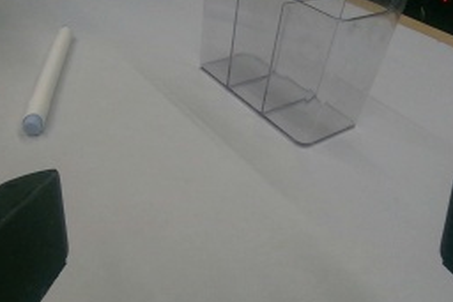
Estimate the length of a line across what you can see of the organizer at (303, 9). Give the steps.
Actual span ≈ 13.1 cm
Edges: (204, 6), (377, 69)
Span in the image = √((377 - 204)² + (69 - 6)²) = 184 px
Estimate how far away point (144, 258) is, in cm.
17.6
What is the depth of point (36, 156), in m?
0.22
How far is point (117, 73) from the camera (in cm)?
30.5
